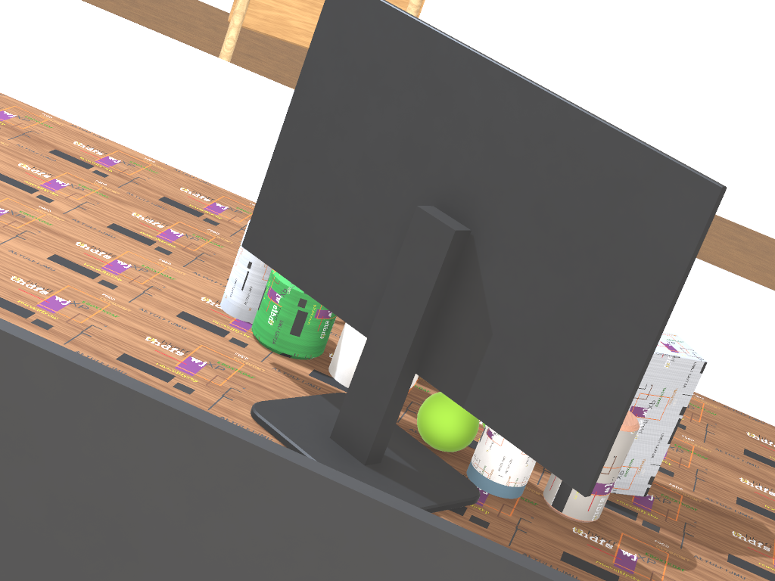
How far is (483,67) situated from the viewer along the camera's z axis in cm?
160.8

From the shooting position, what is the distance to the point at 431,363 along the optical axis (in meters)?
1.664

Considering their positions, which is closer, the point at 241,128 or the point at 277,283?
the point at 277,283

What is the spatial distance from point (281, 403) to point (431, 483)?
0.606 feet

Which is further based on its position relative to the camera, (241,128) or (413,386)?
(241,128)

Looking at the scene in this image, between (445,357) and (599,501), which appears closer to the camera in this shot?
(445,357)

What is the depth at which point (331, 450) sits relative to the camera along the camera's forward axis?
169.8 centimetres

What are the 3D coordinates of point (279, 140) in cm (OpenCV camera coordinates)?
(-11.8, -16.4, 179.8)

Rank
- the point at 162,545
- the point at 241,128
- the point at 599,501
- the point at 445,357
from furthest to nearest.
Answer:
1. the point at 241,128
2. the point at 599,501
3. the point at 445,357
4. the point at 162,545

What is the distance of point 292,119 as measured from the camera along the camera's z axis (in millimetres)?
1784

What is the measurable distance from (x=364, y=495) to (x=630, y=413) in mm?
495

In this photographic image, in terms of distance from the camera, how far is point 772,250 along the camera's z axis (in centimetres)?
606.3

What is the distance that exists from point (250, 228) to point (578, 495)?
0.465 metres

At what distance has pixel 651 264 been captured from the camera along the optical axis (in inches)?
58.58

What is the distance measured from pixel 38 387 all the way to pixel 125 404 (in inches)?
3.14

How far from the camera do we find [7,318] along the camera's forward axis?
68.71 inches

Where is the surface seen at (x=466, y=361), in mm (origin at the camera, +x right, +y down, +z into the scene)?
(78, 70, 1633)

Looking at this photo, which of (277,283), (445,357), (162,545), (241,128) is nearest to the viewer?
(162,545)

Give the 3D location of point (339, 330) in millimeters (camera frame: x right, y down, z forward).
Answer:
(-59, 49, 2037)

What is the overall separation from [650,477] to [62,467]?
739mm

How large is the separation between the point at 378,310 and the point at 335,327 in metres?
0.373

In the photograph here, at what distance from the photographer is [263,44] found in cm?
628.3

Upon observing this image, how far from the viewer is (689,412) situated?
219.8cm
